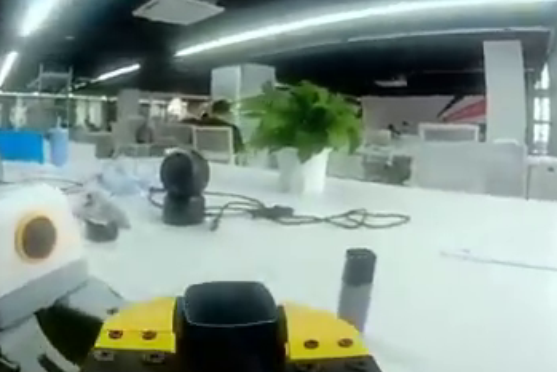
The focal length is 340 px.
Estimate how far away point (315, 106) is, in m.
0.858
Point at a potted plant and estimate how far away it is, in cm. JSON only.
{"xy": [308, 122], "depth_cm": 86.9}
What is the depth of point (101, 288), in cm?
18.7
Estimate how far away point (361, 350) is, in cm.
7.0
